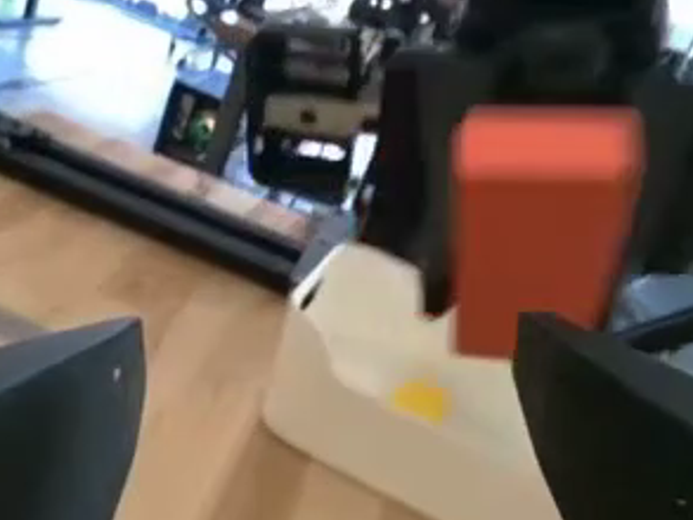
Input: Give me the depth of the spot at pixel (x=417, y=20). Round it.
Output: It's about 72 in away.
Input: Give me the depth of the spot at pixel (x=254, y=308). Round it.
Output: It's about 22 in away.
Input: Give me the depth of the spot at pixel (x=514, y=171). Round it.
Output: It's about 6 in away.
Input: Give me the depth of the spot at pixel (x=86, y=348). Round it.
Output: It's about 3 in away.
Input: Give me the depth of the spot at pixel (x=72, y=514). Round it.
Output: It's about 3 in away.
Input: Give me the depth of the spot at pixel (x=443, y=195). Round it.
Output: It's about 9 in away.
